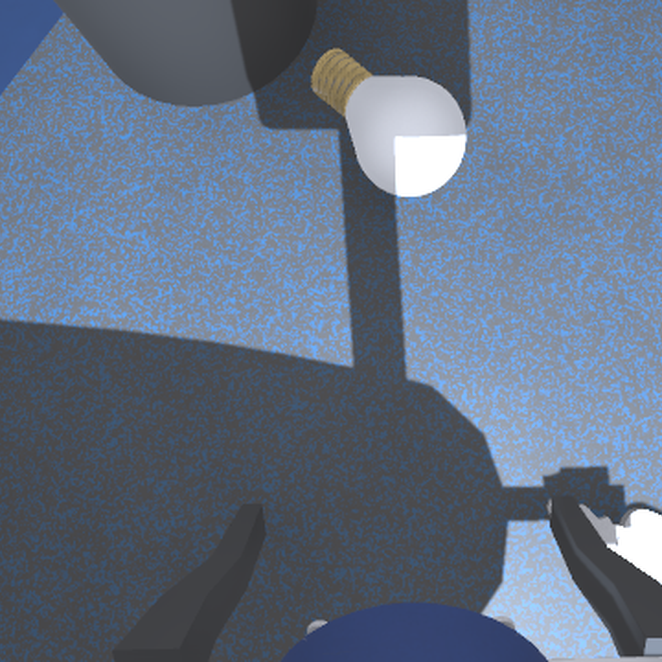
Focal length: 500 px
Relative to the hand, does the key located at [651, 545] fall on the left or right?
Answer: right
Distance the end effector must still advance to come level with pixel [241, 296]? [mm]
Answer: around 43 millimeters
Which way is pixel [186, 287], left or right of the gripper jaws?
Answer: left
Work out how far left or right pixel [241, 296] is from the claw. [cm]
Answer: left 5.8 centimeters
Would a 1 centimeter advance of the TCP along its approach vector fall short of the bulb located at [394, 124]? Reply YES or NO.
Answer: YES
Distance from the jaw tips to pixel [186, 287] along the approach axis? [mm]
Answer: around 46 millimeters
